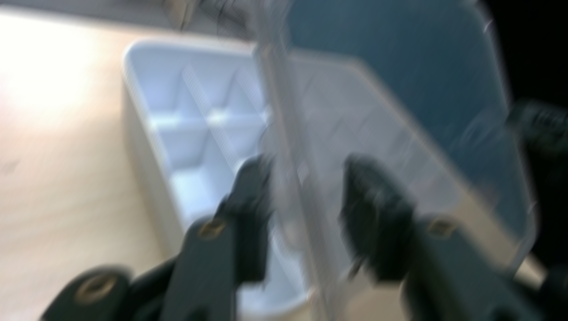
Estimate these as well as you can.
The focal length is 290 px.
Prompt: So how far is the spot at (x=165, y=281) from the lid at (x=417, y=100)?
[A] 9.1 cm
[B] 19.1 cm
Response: [B] 19.1 cm

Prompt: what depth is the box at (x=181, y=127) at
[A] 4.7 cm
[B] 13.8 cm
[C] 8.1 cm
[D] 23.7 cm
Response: [D] 23.7 cm

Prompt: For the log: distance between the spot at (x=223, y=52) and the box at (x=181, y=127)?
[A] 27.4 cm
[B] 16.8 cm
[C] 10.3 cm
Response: [C] 10.3 cm

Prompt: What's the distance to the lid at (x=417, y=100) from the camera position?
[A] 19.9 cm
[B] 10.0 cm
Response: [A] 19.9 cm

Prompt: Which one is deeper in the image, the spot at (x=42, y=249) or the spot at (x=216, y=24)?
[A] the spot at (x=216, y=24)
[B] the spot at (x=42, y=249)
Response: [A] the spot at (x=216, y=24)

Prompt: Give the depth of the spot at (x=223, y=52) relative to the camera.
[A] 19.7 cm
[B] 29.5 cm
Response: [B] 29.5 cm

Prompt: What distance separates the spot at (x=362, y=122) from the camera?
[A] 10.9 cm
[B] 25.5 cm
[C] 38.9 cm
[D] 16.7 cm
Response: [D] 16.7 cm

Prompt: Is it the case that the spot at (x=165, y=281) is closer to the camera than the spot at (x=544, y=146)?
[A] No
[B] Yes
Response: [B] Yes

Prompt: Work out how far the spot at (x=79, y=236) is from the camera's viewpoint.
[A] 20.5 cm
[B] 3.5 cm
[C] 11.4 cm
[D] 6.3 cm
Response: [A] 20.5 cm

